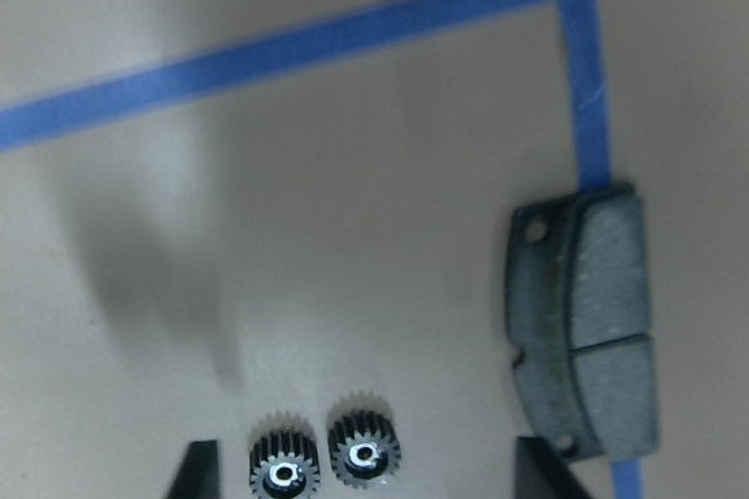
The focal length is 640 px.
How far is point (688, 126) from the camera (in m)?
0.186
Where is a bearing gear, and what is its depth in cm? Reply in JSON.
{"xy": [362, 439], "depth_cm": 20.2}
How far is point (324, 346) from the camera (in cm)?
20.0
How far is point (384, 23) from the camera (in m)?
0.168
